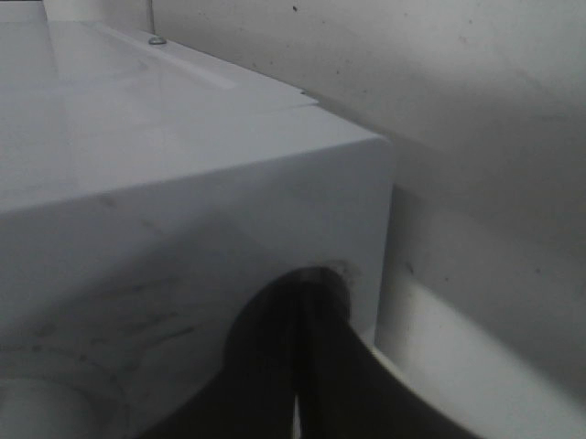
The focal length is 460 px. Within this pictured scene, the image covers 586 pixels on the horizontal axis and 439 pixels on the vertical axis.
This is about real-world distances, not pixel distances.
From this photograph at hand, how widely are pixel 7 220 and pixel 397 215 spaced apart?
100 millimetres

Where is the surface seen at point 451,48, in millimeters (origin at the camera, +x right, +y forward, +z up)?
(37, 108, 36)

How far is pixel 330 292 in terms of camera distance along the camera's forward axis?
110mm

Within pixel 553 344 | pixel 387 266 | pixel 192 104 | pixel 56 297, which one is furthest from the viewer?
pixel 387 266

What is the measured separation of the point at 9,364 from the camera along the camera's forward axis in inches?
2.98

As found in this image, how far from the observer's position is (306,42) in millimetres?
158

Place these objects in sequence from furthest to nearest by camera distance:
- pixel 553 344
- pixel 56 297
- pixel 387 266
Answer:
pixel 387 266 → pixel 553 344 → pixel 56 297

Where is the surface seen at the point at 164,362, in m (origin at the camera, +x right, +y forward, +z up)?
(-0.026, 0.092, -0.032)

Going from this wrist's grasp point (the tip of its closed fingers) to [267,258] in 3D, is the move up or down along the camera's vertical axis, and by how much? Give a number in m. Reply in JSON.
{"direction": "up", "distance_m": 0.020}

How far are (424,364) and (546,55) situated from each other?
9.3 centimetres

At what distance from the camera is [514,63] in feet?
0.31

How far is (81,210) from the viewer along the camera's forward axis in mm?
73

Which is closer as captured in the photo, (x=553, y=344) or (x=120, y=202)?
(x=120, y=202)

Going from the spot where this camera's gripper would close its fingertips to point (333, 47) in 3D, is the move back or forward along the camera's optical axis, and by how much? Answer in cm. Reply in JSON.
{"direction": "forward", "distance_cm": 2.5}

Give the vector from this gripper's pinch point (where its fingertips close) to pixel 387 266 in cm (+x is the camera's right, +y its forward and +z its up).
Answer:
(3.0, 2.5, 1.1)

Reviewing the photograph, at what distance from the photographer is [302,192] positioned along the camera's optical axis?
9.5 cm

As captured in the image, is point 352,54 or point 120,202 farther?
point 352,54

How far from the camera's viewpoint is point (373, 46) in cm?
13.0

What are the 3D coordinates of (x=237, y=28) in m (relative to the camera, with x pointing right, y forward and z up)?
(-0.024, 0.201, 0.076)

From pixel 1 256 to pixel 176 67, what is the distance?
11.2 cm

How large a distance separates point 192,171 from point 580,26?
0.244ft

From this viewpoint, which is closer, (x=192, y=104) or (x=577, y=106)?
(x=577, y=106)

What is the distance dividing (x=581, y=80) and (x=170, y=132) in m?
0.08

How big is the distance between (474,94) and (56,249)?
0.09 metres

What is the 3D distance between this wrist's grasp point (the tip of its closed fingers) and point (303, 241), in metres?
0.03

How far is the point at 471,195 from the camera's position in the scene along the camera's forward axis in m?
0.11

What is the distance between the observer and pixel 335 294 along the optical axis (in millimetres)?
112
